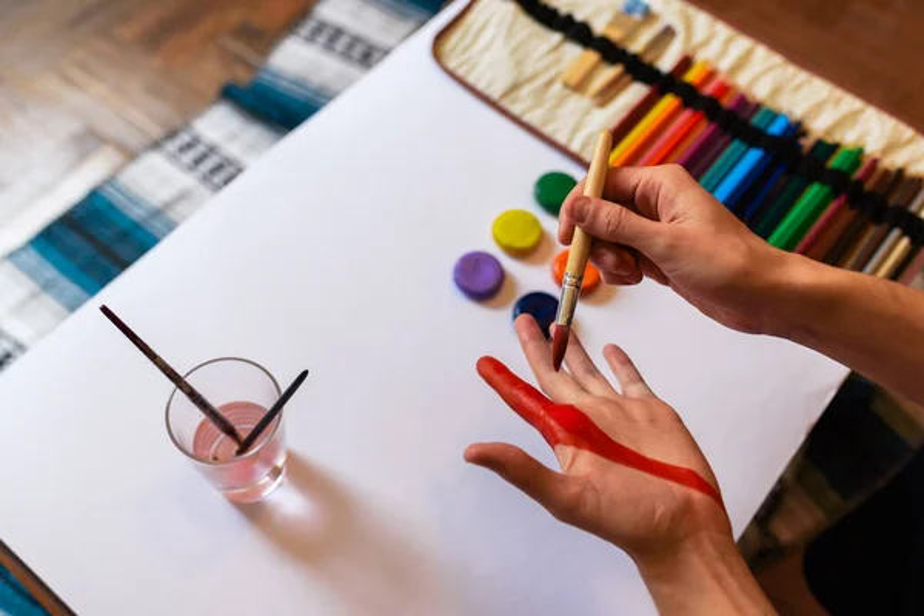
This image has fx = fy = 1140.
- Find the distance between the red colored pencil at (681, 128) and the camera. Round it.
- 0.85 m
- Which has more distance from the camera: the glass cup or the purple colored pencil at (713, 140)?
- the purple colored pencil
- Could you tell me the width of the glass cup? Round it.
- 0.07 m
